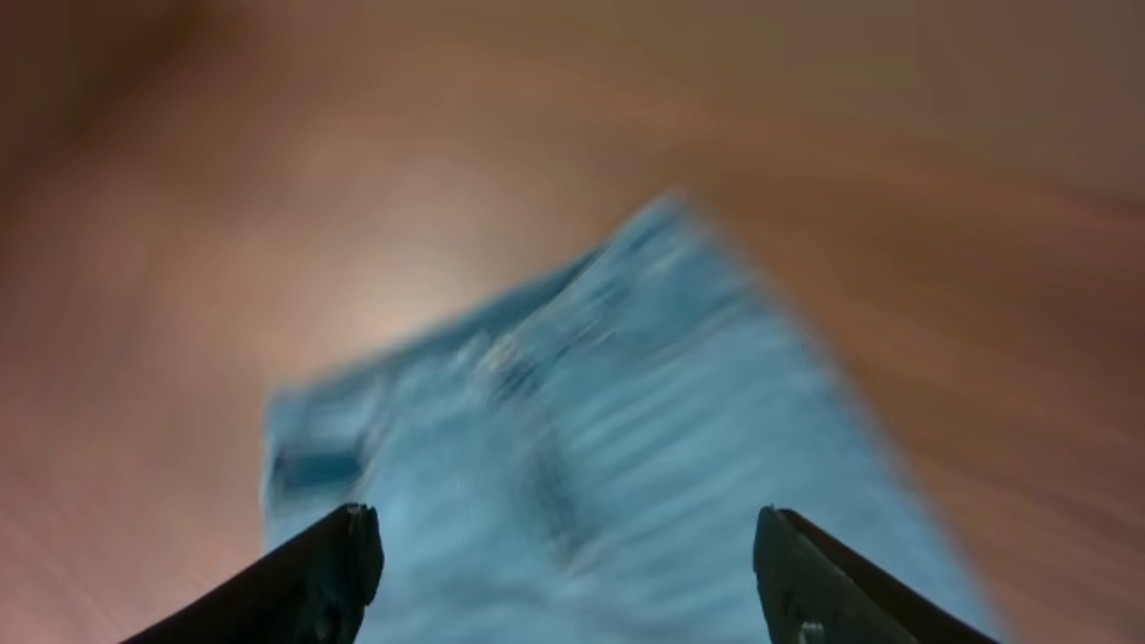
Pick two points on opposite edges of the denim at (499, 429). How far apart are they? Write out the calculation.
True span ≈ 43.8 cm
Edge pixels: (267, 440), (861, 412)
Apparent span = √((861 - 267)² + (440 - 412)²) = 595 px
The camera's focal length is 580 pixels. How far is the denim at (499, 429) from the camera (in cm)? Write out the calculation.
Depth = focal length × true span / apparent span = 580 × 43.8 / 595 = 42.7 cm
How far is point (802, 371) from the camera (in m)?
0.407
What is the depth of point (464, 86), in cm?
57.0
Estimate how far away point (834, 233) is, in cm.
44.4
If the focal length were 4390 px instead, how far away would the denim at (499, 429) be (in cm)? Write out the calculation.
Depth = focal length × true span / apparent span = 4390 × 43.8 / 595 = 323.2 cm
